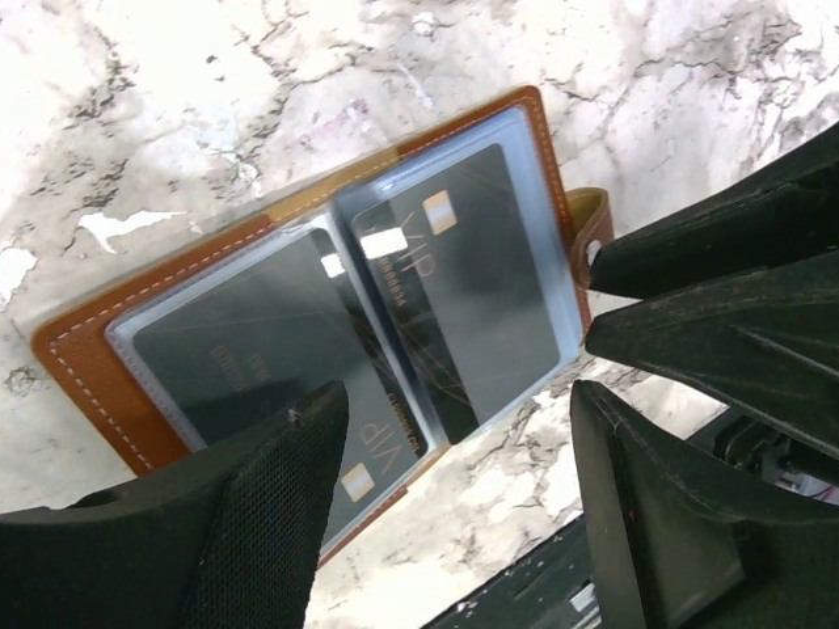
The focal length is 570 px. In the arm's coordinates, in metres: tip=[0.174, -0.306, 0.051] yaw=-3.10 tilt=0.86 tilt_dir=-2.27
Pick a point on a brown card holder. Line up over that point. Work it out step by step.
Brown card holder: at (74, 350)
Going straight down, the gripper lands at: (399, 360)
Offset right in the image ≈ -0.078 m
Offset up in the image ≈ 0.019 m
Image right, in the arm's axes = (cos(yaw), sin(yaw)) = (cos(-3.10), sin(-3.10)) = (-0.999, -0.042)
Image up, in the arm's axes = (-sin(yaw), cos(yaw)) = (0.042, -0.999)
Move = offset right × image right + offset up × image up = -0.078 × (-0.999, -0.042) + 0.019 × (0.042, -0.999) = (0.079, -0.016) m
Target = tip + move = (0.174, -0.306) + (0.079, -0.016) = (0.253, -0.322) m
Length of the move = √(0.079² + (-0.016)²) = 0.081 m
Lined up before moving (within 0.02 m)? 0.081 ≥ 0.02, so no
